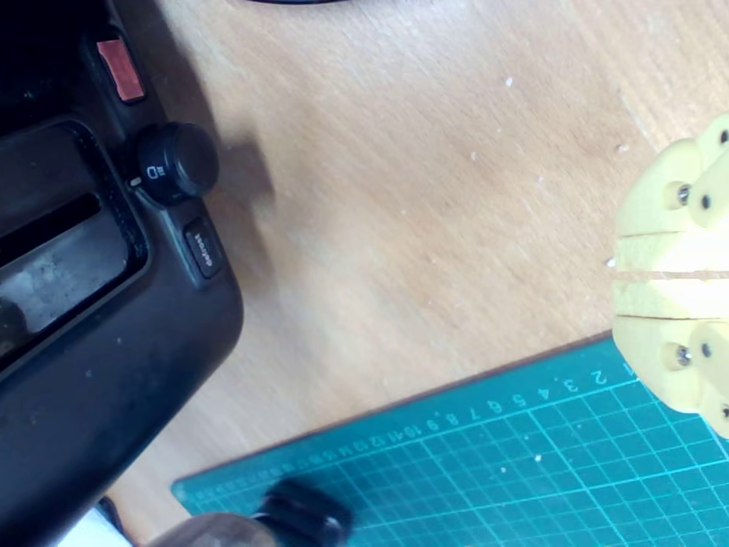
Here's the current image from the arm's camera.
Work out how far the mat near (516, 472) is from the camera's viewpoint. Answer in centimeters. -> The camera is 31.8 cm from the mat near (516, 472).
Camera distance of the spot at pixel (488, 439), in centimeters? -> Estimated at 31.5 cm.
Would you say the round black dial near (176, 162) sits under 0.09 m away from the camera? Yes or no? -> no
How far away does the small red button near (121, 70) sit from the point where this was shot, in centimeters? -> 22.2 cm.
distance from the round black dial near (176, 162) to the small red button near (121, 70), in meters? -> approx 0.044 m
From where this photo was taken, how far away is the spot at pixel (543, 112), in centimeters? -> It's 22.5 cm away.
